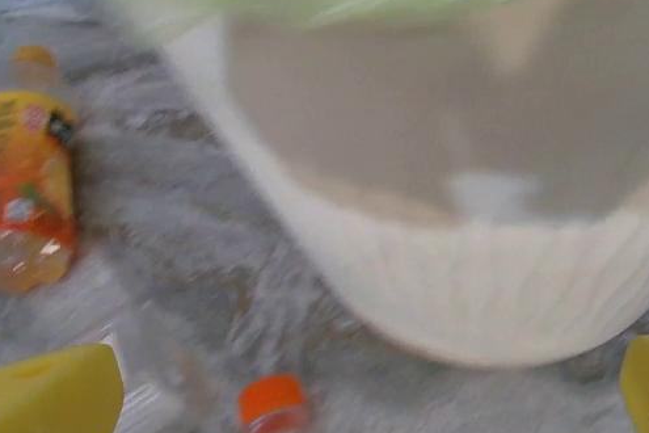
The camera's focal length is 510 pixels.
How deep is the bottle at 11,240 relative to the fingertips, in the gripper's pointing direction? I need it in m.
0.170 m
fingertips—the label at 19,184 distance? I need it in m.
0.293 m
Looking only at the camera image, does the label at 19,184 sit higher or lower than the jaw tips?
higher
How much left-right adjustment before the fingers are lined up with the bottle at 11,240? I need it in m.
left: 0.198 m
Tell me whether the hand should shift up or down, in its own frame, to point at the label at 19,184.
down
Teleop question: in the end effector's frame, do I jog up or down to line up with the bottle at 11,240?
down
